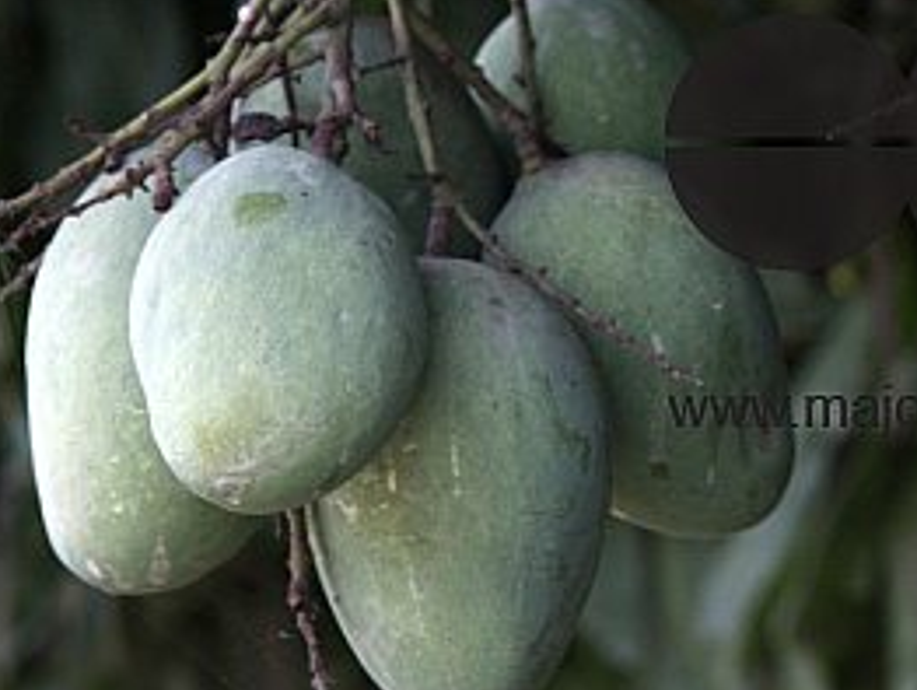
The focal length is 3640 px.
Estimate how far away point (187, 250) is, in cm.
82.5
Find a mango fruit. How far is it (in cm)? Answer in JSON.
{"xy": [474, 509], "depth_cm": 83.7}
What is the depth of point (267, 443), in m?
0.804
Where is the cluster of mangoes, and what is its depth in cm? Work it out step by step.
Pixel: (411, 355)
Opposite edges: (33, 453), (747, 271)
Size in pixels = √((747 - 33)² + (453 - 271)²) = 737 px
Physical size ≈ 17.2 cm
Depth = focal length · physical size / size in pixels = 3640 · 17.2 / 737 = 84.9 cm
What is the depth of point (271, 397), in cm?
80.2
